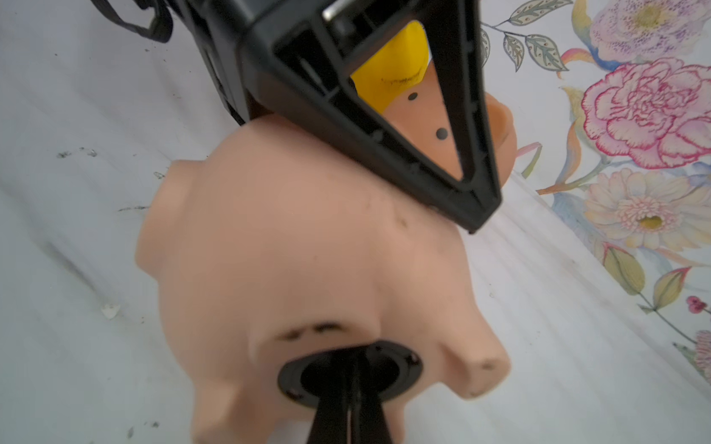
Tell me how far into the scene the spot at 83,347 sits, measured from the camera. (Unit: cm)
10.5 centimetres
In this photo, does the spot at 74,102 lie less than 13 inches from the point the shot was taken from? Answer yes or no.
yes
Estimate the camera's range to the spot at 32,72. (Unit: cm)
15.8 centimetres
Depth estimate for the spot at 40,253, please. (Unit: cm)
11.3 centimetres
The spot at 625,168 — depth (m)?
0.421 metres
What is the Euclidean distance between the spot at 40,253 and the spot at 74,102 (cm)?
9.7 centimetres
